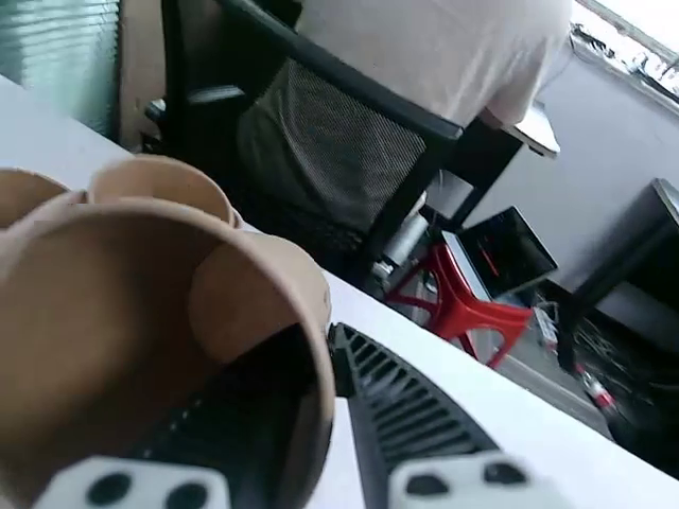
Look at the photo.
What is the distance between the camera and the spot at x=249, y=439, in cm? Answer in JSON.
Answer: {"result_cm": 8.7}
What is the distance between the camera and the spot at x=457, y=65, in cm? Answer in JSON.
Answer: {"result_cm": 70.7}
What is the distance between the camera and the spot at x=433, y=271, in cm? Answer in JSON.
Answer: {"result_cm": 131.7}
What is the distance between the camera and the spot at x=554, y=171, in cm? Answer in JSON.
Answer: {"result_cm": 178.1}
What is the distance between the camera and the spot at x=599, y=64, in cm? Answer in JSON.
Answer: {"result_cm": 154.7}
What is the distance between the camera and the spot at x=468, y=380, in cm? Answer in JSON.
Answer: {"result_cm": 54.1}
